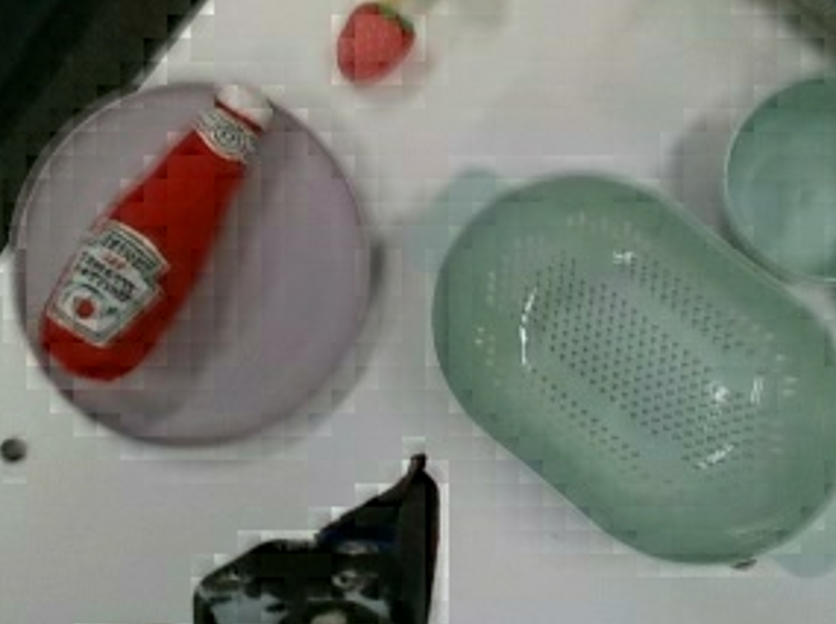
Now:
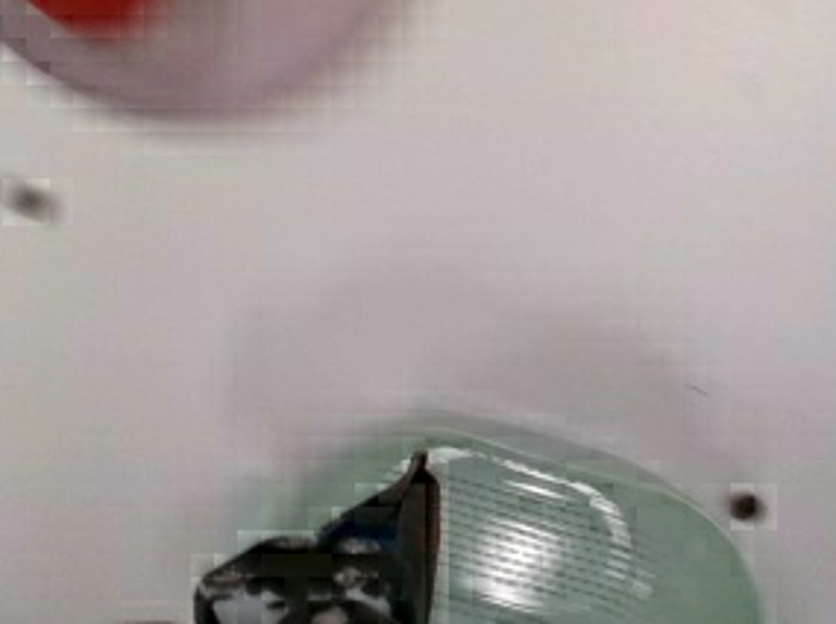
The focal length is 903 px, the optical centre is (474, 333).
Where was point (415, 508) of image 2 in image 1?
on the gripper
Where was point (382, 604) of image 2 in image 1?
on the gripper
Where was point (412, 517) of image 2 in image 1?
on the gripper
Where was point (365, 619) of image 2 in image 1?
on the gripper
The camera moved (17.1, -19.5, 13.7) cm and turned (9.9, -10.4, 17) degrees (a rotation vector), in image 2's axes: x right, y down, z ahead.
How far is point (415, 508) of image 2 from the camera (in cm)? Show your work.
Same point in image 1: it moves with the camera, so can't triangulate
Depth by eye ≈ 13.6 cm
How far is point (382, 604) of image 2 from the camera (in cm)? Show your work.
Same point in image 1: it moves with the camera, so can't triangulate
Depth by eye ≈ 10.8 cm
